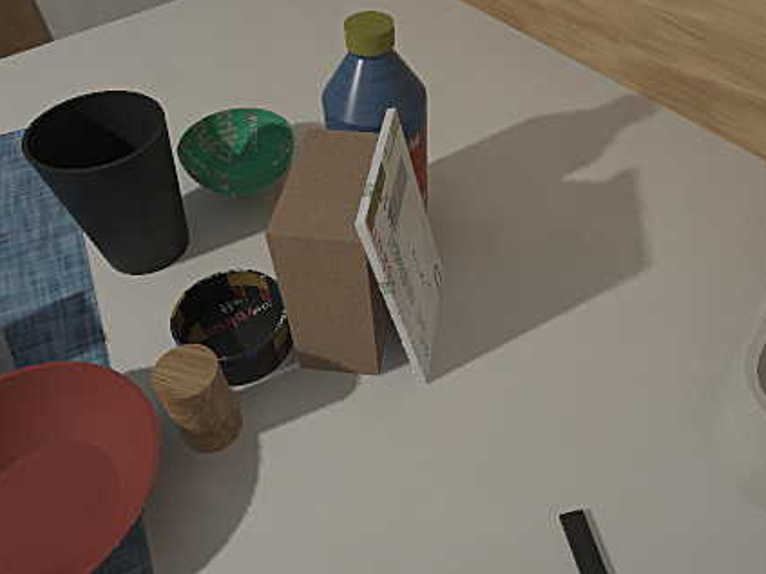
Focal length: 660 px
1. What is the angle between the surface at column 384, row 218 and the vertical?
12 degrees.
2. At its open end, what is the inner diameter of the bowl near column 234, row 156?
87 mm.
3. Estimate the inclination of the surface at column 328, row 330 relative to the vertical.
0 degrees.
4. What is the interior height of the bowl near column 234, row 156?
37 mm.
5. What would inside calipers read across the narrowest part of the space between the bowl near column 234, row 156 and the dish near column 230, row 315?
81 mm.
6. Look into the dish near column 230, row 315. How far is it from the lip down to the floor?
28 mm.
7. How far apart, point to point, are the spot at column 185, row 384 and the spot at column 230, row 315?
108 mm.
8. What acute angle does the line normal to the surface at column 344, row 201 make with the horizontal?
90 degrees.
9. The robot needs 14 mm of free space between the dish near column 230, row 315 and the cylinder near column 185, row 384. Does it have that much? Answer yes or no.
No.
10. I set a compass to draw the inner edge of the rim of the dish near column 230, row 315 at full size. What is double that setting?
68 mm.
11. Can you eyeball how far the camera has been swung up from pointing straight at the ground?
40 degrees.
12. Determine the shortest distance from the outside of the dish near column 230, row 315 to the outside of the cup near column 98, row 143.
52 mm.
